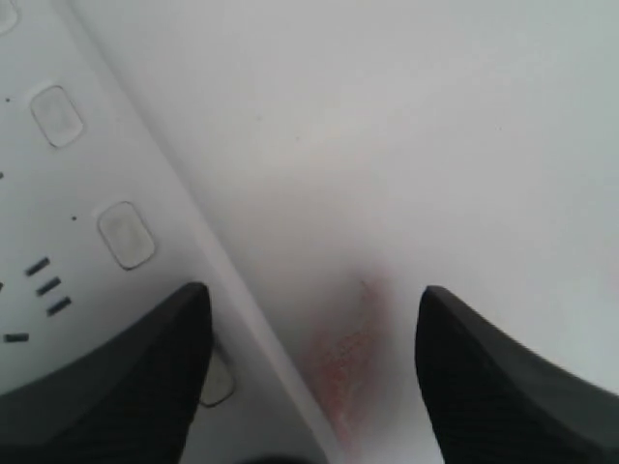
Query: Sideways and up-down adjustment to point the claw at the end switch at [218, 380]?
Result: 25 millimetres left, 9 millimetres down.
Query: How far does the hand have to reach forward to get level with the faint reddish stain at [343, 359]?
Result: 14 millimetres.
Query: Tell me whether the hand should shift up or down, as the wrist camera sees it, to point at the faint reddish stain at [343, 359].
Result: Down.
